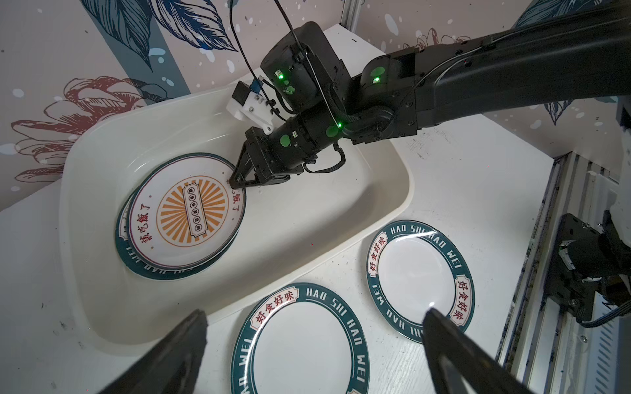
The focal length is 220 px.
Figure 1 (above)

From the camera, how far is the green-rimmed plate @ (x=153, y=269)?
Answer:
31.6 centimeters
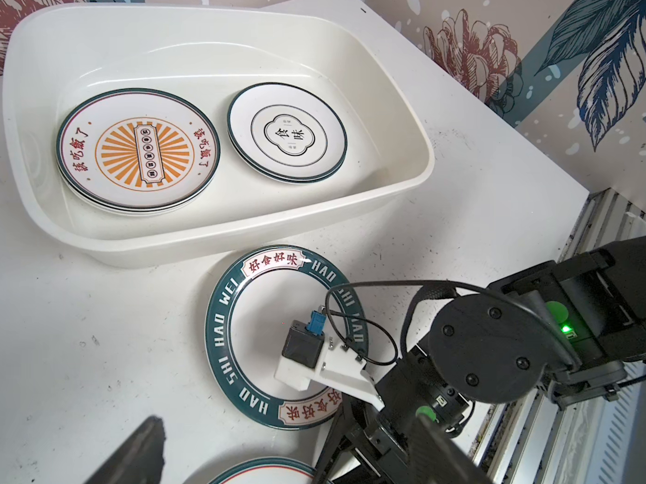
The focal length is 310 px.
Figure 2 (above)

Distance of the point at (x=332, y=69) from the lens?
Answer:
54.3 centimeters
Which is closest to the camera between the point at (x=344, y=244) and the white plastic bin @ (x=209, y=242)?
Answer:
the white plastic bin @ (x=209, y=242)
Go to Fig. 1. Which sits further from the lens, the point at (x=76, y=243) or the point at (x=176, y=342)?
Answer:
the point at (x=76, y=243)
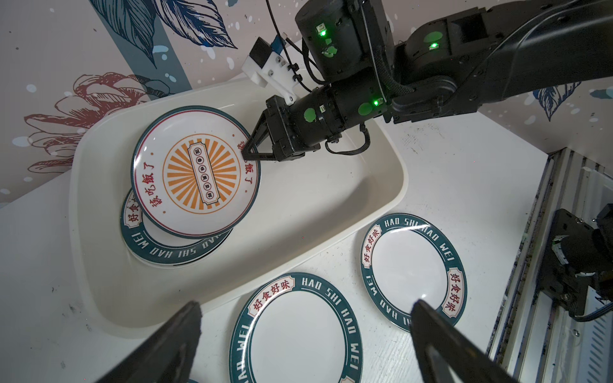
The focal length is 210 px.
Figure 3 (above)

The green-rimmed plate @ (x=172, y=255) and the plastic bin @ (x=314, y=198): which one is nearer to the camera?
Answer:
the green-rimmed plate
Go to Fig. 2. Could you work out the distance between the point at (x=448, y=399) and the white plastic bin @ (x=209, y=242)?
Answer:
23.6 centimeters
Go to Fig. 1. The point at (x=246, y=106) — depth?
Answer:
32.2 centimeters
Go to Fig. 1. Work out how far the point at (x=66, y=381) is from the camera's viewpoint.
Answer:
26.8 centimeters
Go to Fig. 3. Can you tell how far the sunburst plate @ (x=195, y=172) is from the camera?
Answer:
32.6 centimeters
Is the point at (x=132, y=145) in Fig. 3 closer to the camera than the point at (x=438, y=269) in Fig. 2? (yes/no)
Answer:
yes
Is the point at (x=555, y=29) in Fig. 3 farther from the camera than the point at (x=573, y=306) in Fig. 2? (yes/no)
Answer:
no
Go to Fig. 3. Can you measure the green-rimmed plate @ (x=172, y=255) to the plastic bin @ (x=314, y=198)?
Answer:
24.6 centimeters
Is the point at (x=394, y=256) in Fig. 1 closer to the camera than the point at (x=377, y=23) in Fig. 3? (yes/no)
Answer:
no
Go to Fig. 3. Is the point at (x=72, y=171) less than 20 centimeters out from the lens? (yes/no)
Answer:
no
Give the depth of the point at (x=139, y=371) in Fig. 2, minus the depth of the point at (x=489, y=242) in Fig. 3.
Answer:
-13.5 centimeters
